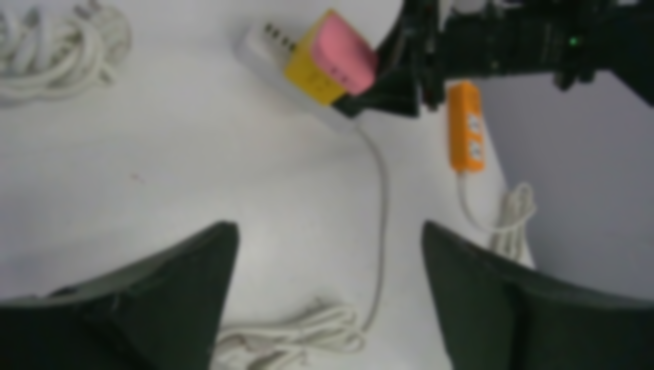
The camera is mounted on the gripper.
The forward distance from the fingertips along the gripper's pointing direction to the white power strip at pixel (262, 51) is 25.8 cm.
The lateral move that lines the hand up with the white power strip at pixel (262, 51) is 7.4 cm left.
